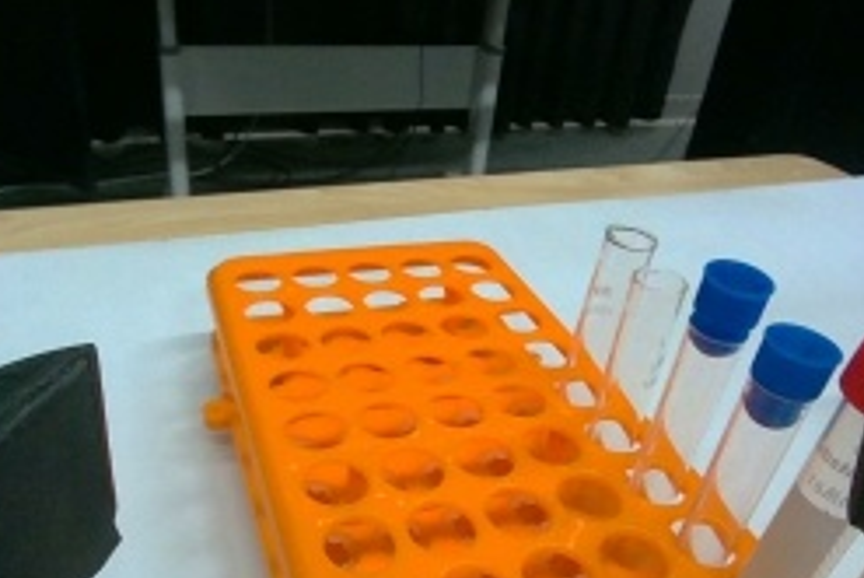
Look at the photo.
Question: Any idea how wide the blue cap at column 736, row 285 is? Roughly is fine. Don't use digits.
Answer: Fifteen millimetres.

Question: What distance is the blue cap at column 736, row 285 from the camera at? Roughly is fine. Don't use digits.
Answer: One hundred seventy-seven millimetres.

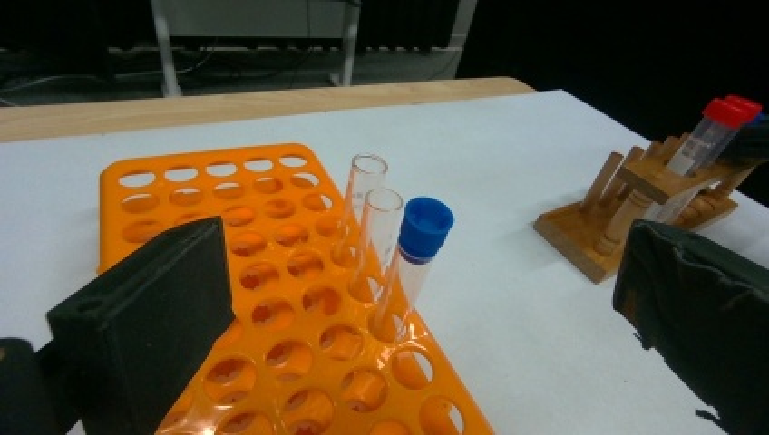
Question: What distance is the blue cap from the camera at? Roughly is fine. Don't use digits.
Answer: One hundred thirty-two millimetres.

